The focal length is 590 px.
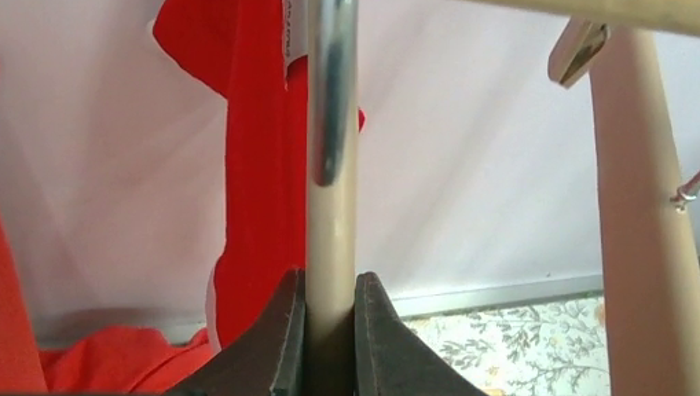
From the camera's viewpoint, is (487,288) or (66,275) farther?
(487,288)

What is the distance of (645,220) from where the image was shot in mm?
157

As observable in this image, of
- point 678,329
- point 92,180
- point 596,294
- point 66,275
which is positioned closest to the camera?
point 678,329

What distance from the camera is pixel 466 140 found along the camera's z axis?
1.676 feet

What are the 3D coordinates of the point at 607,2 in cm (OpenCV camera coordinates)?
(4.3, -3.3, 9.9)

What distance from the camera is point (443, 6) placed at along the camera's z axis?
393mm

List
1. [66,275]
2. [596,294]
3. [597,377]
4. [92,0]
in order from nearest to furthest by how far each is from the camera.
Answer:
[92,0] < [66,275] < [597,377] < [596,294]

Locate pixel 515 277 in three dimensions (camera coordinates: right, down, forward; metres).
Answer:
(0.214, 0.103, 0.768)

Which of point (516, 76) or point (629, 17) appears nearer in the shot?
point (629, 17)

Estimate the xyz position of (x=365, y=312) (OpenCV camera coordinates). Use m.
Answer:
(0.003, 0.021, 0.110)

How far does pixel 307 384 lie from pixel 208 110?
32.9cm

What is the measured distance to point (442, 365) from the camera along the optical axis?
87 millimetres

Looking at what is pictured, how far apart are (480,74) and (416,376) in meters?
0.398

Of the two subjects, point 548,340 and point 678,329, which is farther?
point 548,340

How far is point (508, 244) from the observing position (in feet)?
2.247

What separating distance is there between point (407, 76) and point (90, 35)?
214 millimetres

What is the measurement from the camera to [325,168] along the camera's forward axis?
102mm

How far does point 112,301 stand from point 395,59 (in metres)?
0.364

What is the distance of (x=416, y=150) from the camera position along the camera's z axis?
0.505m

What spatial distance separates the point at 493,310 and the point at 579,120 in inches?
11.66

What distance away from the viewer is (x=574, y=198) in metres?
0.640

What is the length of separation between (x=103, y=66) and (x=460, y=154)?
300mm

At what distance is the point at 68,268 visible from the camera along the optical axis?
512 mm
